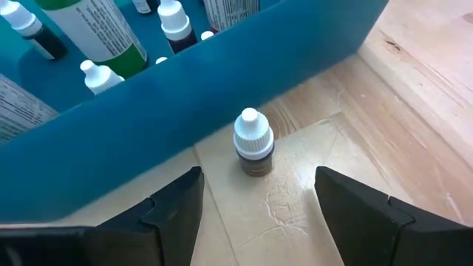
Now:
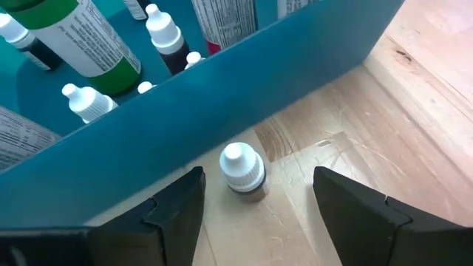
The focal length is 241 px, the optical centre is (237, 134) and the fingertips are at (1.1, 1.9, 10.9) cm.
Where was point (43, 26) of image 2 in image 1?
[61, 6]
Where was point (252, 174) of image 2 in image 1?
[264, 139]
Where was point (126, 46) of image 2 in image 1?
[134, 35]
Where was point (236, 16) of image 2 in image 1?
[243, 3]
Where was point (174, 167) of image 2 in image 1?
[182, 147]
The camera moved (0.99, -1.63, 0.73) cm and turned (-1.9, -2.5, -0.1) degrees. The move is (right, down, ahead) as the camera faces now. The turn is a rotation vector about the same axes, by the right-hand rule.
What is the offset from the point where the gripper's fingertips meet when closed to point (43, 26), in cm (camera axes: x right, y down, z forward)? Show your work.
Match in image 1: (61, 6)
Lens distortion: small
Without the rotation = (61, 6) rotated by (1.9, 2.5, 0.1) degrees = (74, -1)
Disparity in x = 74 - 43 = 31 px
Pixels from centre = 74 - 237 = -163 px
Depth = (focal length · move right - pixels from centre · move ahead) / disparity = (241 · 0.99 - (-163) · 0.73) / 31 = (238.59 - (-118.99)) / 31 = 357.58 / 31 = 11.5 cm
Right of the camera ≈ -9.4 cm
Down from the camera ≈ -5.2 cm
Offset = (right, down, depth) - fingertips = (-9.4, -5.2, 11.5) - (1.1, 1.9, 10.9) = (-10.5, -7.1, 0.6) cm
Would the fingertips close on that exact spot? no
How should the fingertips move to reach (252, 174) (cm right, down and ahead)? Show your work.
Match in image 1: (264, 139)
Lens distortion: small
Without the rotation = (264, 139) rotated by (1.9, 2.5, 0.1) degrees = (275, 131)
Disparity in y = 131 - 174 = -43 px
Pixels from centre = 131 - 134 = -3 px
Depth = (focal length · move down - pixels from centre · move ahead) / disparity = (241 · (-1.63) - (-3) · 0.73) / (-43) = (-392.83 - (-2.19)) / (-43) = -390.64 / (-43) = 9.1 cm
Right of the camera = (x - centre x) · depth / focal length = (252 - 237) · 9.1 / 241 = 0.6 cm
Down from the camera = (y - centre y) · depth / focal length = (174 - 134) · 9.1 / 241 = 1.5 cm
Offset = (right, down, depth) - fingertips = (0.6, 1.5, 9.1) - (1.1, 1.9, 10.9) = (-0.5, -0.4, -1.8) cm
Would the fingertips close on that exact spot? yes
